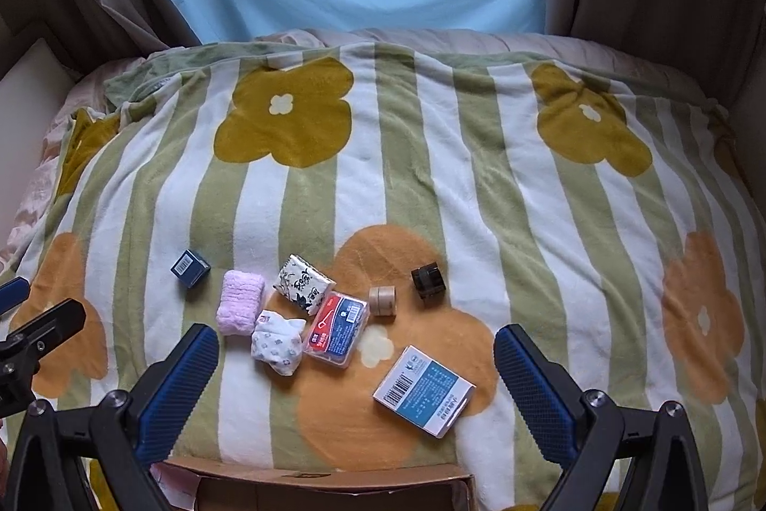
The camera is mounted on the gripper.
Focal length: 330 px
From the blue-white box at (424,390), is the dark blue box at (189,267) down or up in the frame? up
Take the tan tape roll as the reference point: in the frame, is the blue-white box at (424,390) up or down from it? down
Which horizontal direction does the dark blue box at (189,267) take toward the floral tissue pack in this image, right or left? right
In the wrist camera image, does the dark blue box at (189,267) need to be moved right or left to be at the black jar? right
